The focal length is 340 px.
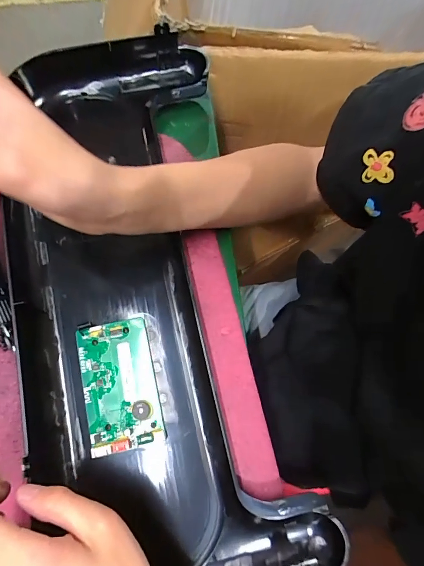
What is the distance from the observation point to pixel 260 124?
470 mm

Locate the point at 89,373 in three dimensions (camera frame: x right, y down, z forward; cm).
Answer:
(-10.4, 7.8, 28.1)

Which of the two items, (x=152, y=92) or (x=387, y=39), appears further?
(x=387, y=39)

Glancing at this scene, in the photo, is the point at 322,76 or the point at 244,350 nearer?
the point at 244,350

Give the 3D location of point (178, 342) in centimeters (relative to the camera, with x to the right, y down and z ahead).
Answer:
(-2.9, 5.4, 29.9)

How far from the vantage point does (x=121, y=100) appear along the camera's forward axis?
0.380 metres

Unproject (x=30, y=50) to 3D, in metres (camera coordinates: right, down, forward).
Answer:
(-0.893, -1.124, 1.792)

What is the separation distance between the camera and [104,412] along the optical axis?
27.1 centimetres

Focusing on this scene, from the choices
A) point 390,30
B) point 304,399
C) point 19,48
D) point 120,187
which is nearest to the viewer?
point 120,187

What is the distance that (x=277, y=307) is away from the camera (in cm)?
52.8

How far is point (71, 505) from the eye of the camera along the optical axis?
7.62 inches

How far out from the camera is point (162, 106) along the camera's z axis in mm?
383

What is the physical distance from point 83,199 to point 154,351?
0.140 meters

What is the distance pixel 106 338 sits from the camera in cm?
29.1

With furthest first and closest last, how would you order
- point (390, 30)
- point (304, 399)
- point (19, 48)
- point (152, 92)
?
point (19, 48) > point (390, 30) > point (304, 399) > point (152, 92)

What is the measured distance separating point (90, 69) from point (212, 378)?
1.076ft

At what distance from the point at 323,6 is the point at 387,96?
0.456m

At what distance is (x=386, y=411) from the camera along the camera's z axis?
0.348 metres

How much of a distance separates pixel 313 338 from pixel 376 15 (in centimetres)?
59.2

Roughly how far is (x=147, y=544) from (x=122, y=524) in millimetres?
63

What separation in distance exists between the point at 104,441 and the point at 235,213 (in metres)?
0.222

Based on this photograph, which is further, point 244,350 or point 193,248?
point 193,248

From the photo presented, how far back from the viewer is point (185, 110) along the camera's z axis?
390mm
